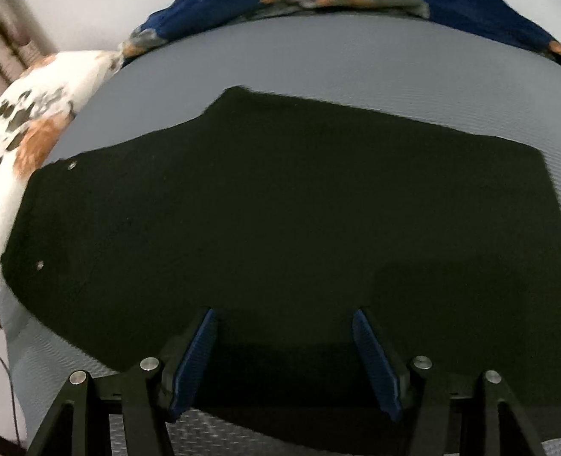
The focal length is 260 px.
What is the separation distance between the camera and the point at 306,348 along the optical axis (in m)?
0.112

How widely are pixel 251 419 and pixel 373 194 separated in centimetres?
13.6

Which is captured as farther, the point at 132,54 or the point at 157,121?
the point at 132,54

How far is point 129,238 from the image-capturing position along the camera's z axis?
16.3cm

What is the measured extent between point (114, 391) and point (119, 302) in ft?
0.312

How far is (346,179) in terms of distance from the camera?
150 mm

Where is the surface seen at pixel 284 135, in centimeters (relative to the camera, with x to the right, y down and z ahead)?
(0.3, -6.7, 18.3)

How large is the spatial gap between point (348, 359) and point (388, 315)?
28mm

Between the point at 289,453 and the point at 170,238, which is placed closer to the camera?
the point at 289,453

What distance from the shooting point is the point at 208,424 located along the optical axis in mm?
107

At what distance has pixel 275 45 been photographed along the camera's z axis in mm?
292

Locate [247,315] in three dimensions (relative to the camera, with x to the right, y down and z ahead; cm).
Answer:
(-1.7, 4.3, 12.5)

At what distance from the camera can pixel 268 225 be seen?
0.475 feet

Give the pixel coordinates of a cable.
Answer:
[4,363]

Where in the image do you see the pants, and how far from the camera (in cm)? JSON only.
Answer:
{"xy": [286, 231], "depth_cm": 14.1}

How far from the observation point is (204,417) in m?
0.109

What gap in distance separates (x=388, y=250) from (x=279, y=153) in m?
0.096

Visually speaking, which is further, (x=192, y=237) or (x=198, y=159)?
(x=198, y=159)

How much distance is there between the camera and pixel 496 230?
11.4 cm
